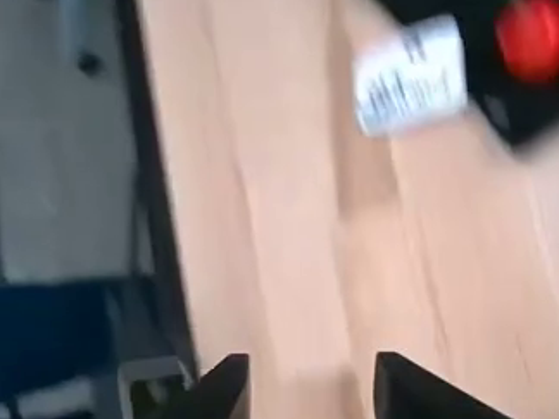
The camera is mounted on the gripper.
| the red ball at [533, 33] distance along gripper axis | 12.6 centimetres |
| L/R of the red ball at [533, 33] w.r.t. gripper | Right |
